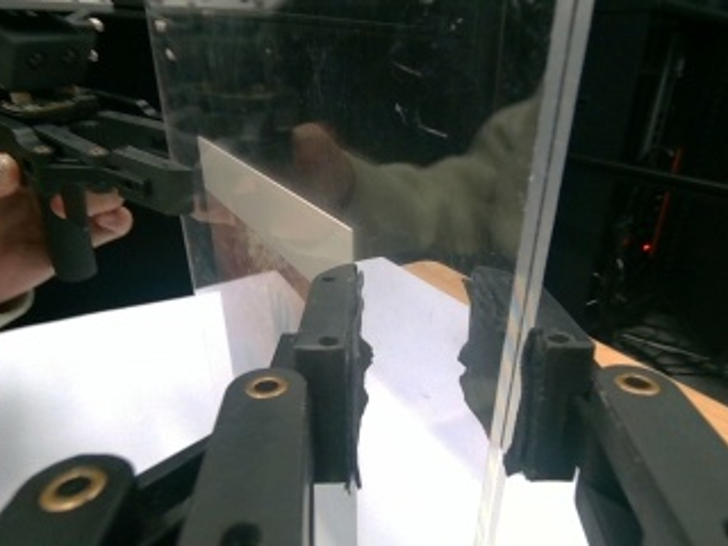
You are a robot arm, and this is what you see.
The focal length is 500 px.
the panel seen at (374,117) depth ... 9.5 cm
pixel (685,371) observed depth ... 171.0 cm
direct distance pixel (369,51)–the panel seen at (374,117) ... 1.2 cm
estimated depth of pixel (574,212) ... 165.2 cm
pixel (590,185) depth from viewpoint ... 160.3 cm
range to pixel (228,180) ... 20.5 cm
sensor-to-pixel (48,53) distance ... 25.9 cm
